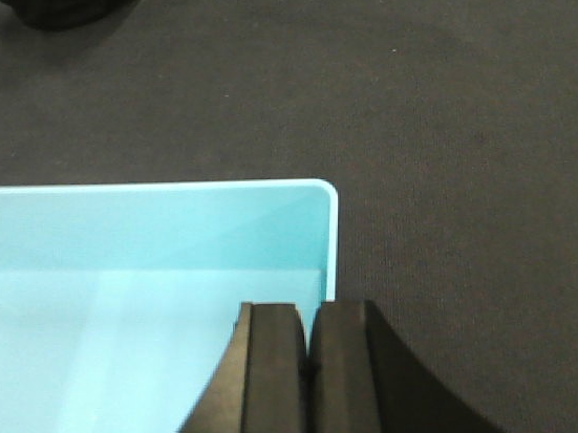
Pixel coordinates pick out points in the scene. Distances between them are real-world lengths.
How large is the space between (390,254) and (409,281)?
2.3 cm

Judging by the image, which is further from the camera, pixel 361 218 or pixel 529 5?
pixel 529 5

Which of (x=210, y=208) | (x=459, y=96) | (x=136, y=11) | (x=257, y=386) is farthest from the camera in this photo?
(x=136, y=11)

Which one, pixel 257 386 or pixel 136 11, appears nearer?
pixel 257 386

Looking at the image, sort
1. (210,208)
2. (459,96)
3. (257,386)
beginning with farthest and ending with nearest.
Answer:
(459,96), (210,208), (257,386)

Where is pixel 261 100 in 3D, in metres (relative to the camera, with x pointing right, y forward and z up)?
(-0.023, 0.449, 0.101)

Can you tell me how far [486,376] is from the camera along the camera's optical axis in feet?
1.013

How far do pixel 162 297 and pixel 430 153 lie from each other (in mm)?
222

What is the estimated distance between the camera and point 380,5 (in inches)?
19.35

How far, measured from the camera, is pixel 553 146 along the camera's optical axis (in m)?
0.383

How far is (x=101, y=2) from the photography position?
54.4 cm

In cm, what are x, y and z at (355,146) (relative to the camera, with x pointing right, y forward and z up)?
(5.2, 40.4, 5.5)

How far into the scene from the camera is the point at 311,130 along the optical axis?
42.1cm

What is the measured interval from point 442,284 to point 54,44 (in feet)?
1.513

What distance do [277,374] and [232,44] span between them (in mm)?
453

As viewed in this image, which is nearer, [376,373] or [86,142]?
[376,373]

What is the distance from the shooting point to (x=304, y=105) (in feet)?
1.435

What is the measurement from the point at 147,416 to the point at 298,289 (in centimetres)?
12.1

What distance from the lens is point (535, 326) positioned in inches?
12.58

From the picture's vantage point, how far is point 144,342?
349 millimetres

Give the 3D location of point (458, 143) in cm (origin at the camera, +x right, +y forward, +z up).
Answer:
(12.9, 39.3, 5.6)

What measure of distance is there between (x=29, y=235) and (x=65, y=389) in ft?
0.333

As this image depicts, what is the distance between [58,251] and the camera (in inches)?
14.19
